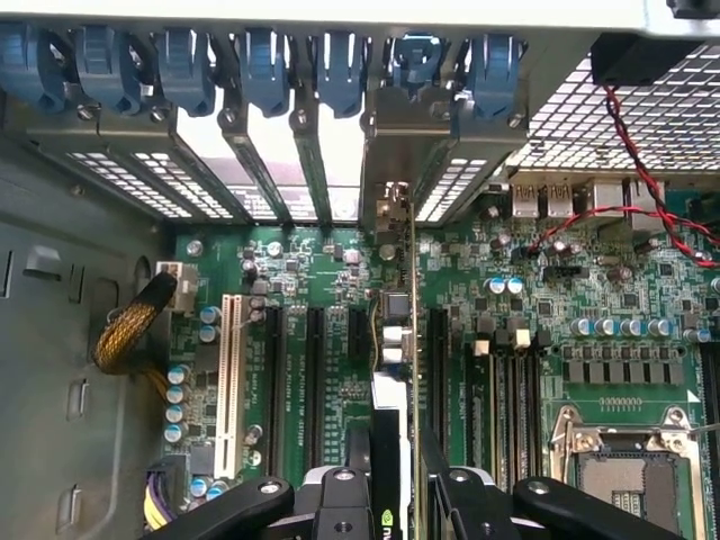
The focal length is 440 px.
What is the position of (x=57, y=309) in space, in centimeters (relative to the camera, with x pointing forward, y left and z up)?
(15.3, 10.5, -1.2)

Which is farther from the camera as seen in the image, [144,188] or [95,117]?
[144,188]

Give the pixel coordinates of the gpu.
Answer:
(397, 327)

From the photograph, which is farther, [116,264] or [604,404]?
[604,404]

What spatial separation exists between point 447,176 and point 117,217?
14.0 cm

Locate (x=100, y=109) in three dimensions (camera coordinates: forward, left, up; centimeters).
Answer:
(12.4, 7.3, 4.7)

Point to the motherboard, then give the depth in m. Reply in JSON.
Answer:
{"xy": [314, 270], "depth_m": 0.233}

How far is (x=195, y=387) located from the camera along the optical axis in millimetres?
221

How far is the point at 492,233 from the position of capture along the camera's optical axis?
0.236 meters

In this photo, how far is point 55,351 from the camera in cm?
15.2

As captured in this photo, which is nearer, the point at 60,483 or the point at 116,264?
the point at 60,483

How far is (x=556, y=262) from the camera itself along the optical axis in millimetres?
233

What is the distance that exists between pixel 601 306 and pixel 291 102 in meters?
0.193

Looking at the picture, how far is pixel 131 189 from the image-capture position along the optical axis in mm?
173

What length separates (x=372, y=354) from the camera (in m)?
0.227

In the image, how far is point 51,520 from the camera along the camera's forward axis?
0.496ft

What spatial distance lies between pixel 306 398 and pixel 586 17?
0.191 metres

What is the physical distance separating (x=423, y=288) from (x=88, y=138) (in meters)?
0.161

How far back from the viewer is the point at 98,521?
0.178 metres
